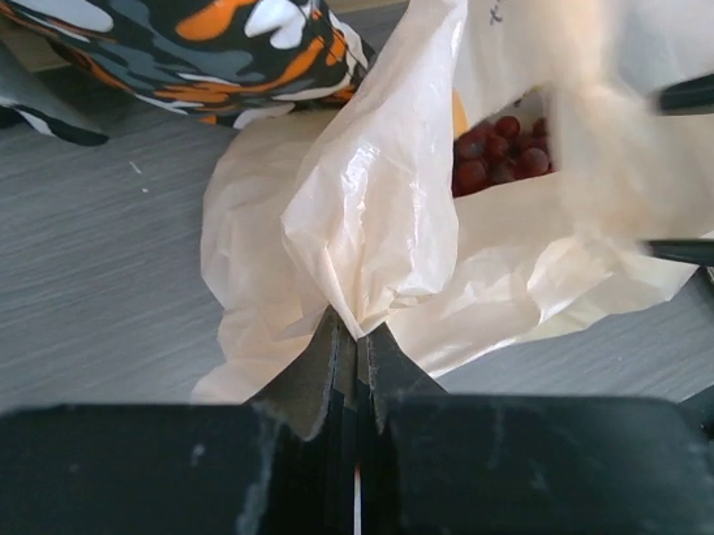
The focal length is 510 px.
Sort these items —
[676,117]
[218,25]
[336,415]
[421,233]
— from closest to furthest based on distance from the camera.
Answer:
[336,415]
[421,233]
[218,25]
[676,117]

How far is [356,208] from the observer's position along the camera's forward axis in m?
0.123

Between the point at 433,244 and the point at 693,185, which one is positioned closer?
the point at 433,244

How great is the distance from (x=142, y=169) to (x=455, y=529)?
378 millimetres

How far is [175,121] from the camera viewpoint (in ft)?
1.211

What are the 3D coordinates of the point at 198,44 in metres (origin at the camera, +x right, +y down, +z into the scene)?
(-0.050, -0.070, 0.159)

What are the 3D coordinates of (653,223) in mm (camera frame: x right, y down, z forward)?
(125, -19, 211)

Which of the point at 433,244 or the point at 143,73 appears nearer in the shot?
the point at 433,244

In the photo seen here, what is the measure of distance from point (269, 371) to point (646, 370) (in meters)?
0.377

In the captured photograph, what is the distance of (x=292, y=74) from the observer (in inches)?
8.37

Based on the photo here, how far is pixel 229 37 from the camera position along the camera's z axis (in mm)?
160

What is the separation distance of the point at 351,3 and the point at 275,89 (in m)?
0.208

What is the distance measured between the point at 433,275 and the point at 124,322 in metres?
0.294

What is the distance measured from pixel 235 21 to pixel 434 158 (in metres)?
0.078

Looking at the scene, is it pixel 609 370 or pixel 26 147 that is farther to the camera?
pixel 609 370

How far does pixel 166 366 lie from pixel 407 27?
0.294 m

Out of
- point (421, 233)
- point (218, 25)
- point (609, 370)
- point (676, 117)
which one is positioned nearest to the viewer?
point (421, 233)

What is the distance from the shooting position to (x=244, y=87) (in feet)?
0.716

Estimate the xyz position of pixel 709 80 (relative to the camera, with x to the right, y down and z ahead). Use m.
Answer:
(0.107, -0.057, 0.151)

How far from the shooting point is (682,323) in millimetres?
444

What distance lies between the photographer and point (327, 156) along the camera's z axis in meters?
0.127

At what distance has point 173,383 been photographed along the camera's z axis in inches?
14.03

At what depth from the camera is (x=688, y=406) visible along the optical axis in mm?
454
